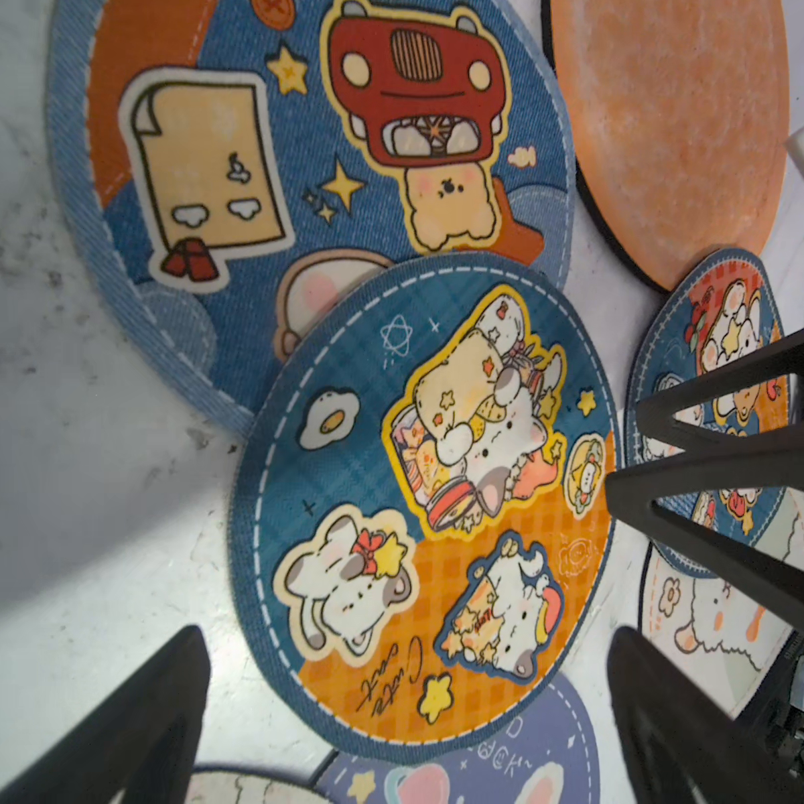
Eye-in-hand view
tool tip to the blue-and-orange cat coaster located at [422, 502]: 7 cm.
